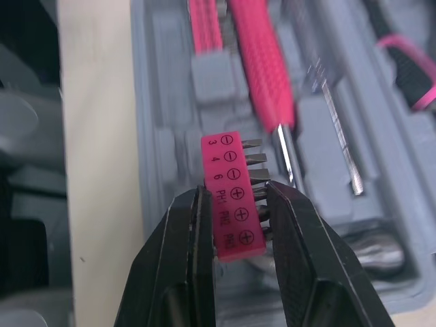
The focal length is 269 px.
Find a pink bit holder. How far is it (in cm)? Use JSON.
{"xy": [228, 171], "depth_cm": 9.8}
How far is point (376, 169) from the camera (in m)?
0.126
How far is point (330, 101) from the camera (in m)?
0.140
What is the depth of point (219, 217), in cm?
9.2
